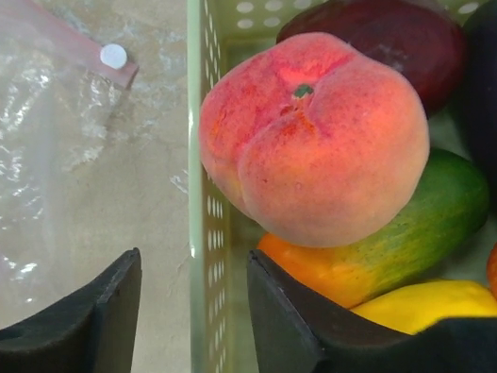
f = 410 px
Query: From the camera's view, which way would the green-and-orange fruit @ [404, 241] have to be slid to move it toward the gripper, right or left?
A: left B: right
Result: A
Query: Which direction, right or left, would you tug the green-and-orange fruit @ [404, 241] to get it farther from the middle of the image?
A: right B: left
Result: A
